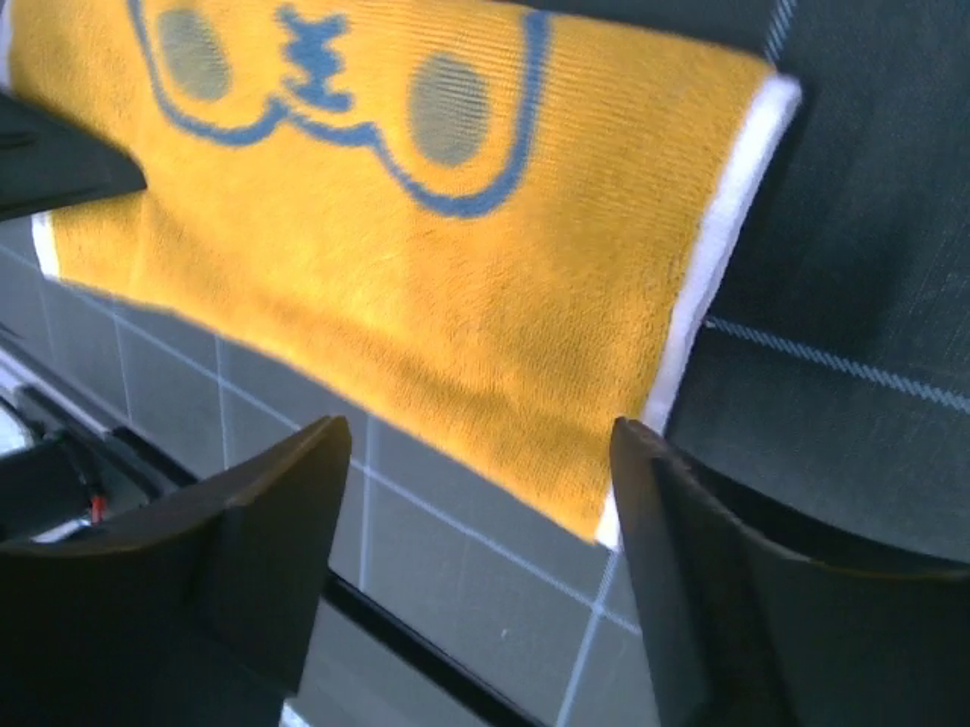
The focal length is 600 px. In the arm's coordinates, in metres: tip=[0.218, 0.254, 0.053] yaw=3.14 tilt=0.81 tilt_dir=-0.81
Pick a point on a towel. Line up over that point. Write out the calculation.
Towel: pixel (463, 208)
Going straight down, the gripper lands at: (533, 401)
Gap right in the picture ≈ -0.024 m
Gap up in the picture ≈ 0.053 m
Picture right, in the arm's axes = (cos(yaw), sin(yaw)) = (cos(3.14), sin(3.14)) = (-1.000, 0.002)
Picture up, in the arm's axes = (-sin(yaw), cos(yaw)) = (-0.002, -1.000)
Move = gap right × picture right + gap up × picture up = -0.024 × (-1.000, 0.002) + 0.053 × (-0.002, -1.000) = (0.024, -0.053) m
Goal = tip + move = (0.218, 0.254) + (0.024, -0.053) = (0.242, 0.201) m
Distance to move = √(0.024² + (-0.053)²) = 0.058 m
Lined up already (within 0.02 m)? 0.058 ≥ 0.02, so no
